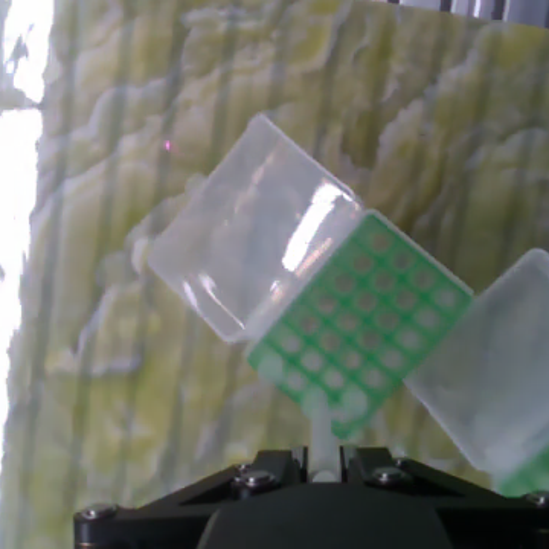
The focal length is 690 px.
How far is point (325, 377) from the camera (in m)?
0.424
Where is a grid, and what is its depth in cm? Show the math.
Pixel: (383, 302)
Endpoints: (297, 403), (425, 251)
Size in pixels = √((425 − 297)² + (403 − 251)²) = 199 px
Real size ≈ 12.2 cm
Depth = focal length × real size ÷ size in pixels = 690 × 12.2 ÷ 199 = 42.3 cm
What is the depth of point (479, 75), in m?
0.526
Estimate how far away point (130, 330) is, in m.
0.564
